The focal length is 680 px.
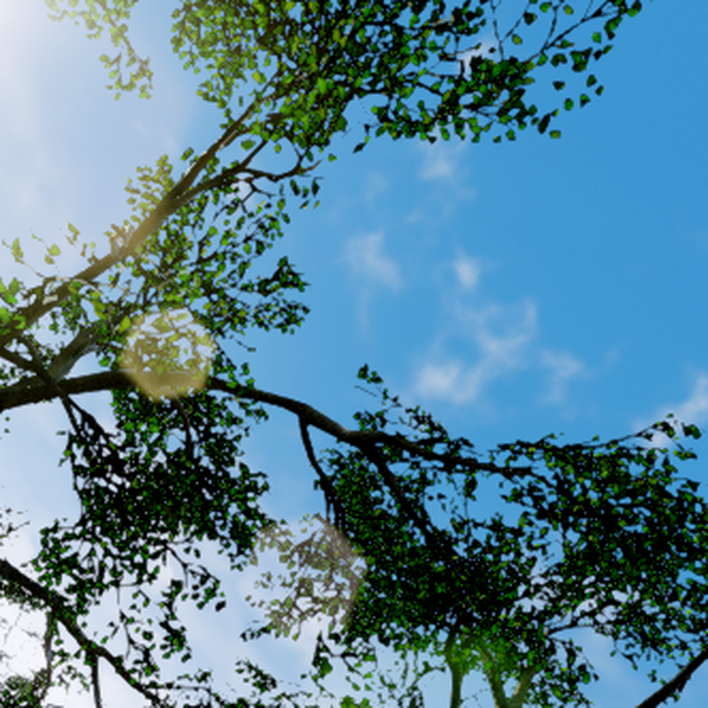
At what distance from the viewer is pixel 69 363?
408 inches

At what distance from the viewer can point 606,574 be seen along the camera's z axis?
8676 mm

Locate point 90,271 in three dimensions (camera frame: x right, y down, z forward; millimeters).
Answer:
(-3223, -961, 7995)

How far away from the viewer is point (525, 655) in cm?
818

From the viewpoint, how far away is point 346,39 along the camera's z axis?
6.82 meters

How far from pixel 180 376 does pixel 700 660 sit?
1331cm

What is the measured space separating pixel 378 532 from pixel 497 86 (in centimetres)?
1705

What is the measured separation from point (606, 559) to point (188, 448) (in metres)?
5.75

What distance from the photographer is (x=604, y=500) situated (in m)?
7.57

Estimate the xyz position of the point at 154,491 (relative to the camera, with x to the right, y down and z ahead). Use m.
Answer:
(-2.58, 1.78, 8.25)

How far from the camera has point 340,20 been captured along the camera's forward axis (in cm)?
675

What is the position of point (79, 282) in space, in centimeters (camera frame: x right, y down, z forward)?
(-215, -54, 511)

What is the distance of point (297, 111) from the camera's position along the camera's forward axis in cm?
541

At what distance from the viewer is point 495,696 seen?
26.0 metres

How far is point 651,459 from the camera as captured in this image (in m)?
7.21
